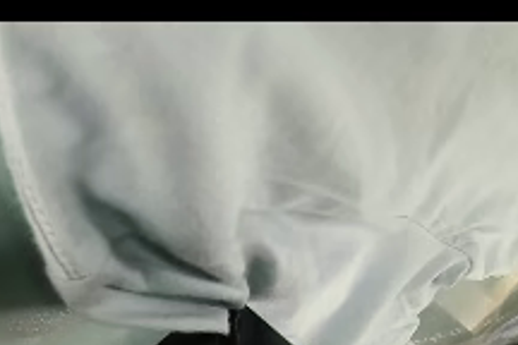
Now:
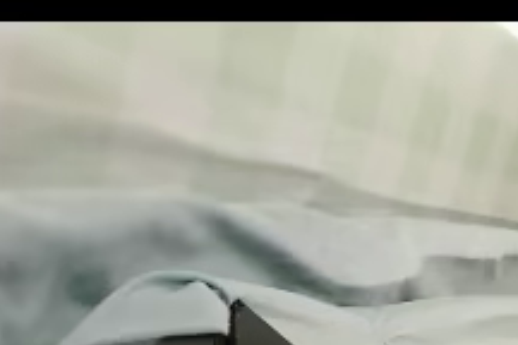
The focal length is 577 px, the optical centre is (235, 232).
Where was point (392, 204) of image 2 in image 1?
out of view
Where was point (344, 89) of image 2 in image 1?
out of view
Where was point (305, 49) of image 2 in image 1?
out of view
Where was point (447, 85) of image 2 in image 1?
out of view
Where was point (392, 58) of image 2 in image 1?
out of view
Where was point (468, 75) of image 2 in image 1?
out of view
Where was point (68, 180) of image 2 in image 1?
out of view
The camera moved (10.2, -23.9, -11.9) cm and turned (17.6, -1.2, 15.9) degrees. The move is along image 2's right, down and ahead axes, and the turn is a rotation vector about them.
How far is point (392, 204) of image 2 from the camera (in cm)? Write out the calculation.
Match in image 1: out of view, so can't triangulate
Estimated depth ≈ 34.1 cm
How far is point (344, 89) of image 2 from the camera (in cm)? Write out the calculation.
Match in image 1: out of view, so can't triangulate
Estimated depth ≈ 27.7 cm
